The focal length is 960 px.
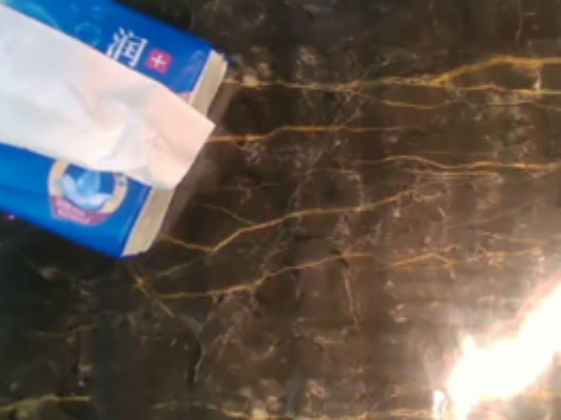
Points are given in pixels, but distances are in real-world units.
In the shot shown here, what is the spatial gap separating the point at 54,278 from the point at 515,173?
0.204m

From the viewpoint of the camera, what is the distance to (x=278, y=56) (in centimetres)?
42.0

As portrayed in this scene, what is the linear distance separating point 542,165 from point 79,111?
0.194 m

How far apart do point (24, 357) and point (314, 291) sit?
127 millimetres

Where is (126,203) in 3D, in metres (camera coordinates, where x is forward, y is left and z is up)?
(0.381, 0.059, 0.003)

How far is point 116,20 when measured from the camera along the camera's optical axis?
379 millimetres

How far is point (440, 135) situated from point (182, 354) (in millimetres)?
147

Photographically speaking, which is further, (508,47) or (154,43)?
(508,47)

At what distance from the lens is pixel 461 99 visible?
41.4cm

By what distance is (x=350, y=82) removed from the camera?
0.418 meters

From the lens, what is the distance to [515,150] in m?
0.412

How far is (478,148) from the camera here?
413 mm

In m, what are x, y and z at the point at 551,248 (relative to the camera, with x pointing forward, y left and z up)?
(0.412, -0.118, -0.017)

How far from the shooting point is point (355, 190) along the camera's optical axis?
41.8 cm

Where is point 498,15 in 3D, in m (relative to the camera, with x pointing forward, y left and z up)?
(0.412, -0.095, 0.085)

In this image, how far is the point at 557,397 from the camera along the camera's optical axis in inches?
16.23

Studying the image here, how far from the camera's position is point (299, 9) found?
419 mm

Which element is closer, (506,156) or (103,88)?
(103,88)

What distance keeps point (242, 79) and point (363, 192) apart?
0.236ft

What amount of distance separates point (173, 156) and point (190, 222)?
0.058m

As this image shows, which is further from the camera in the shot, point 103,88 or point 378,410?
point 378,410
